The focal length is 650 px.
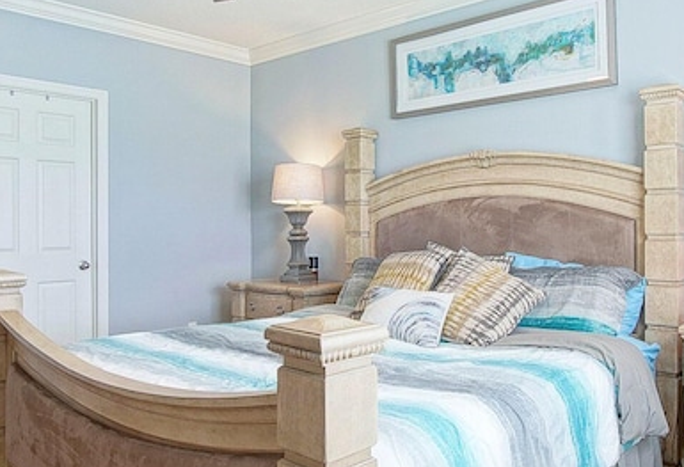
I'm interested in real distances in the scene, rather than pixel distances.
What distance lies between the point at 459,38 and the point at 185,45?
6.95 ft

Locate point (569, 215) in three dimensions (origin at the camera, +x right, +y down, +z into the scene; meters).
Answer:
(1.12, -0.09, 3.14)

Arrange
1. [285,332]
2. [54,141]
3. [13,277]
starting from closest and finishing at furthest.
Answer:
[285,332] < [13,277] < [54,141]

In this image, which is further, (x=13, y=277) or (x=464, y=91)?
(x=464, y=91)

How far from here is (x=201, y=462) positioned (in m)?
1.51

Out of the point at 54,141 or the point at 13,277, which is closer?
the point at 13,277

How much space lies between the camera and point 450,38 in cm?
370

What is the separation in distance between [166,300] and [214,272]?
0.43m

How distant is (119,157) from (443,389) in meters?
3.30

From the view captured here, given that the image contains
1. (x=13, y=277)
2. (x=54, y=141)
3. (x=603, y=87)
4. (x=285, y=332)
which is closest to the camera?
(x=285, y=332)

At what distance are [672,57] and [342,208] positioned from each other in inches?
89.1

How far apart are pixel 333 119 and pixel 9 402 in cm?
274

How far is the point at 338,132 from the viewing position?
4.44 m

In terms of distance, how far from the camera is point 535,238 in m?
3.24

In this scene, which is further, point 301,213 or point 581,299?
point 301,213

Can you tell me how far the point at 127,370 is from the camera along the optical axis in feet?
7.17

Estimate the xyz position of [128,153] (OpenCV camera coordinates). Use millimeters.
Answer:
(-1451, -549, 4474)

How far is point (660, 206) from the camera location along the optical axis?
9.14 feet

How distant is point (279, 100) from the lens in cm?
487

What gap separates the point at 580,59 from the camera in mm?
3169

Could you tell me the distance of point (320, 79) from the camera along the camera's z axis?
455 cm

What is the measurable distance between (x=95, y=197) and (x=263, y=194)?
4.10 feet

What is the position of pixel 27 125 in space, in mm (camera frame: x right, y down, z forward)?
(-1929, -669, 4048)
